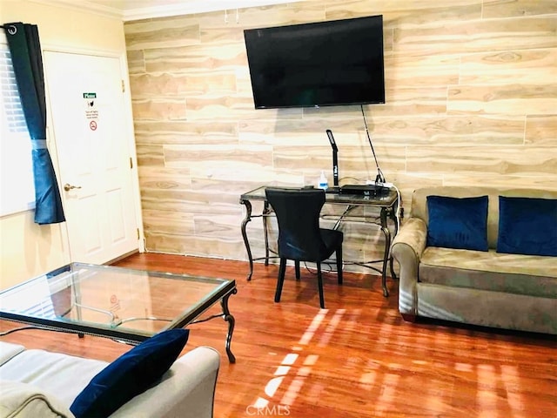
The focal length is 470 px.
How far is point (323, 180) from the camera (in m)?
4.105
